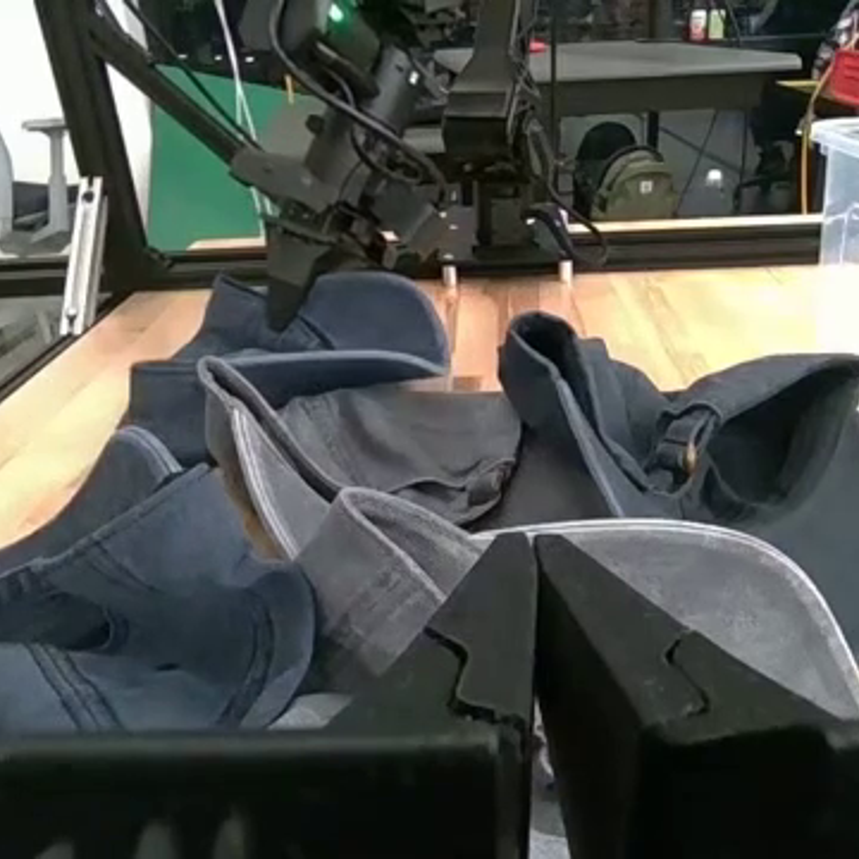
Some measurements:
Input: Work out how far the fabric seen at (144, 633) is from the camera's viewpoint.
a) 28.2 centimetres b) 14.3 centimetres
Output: a
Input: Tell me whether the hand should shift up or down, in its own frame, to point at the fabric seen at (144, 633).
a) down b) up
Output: a
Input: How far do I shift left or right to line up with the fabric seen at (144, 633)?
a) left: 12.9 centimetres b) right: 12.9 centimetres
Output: a
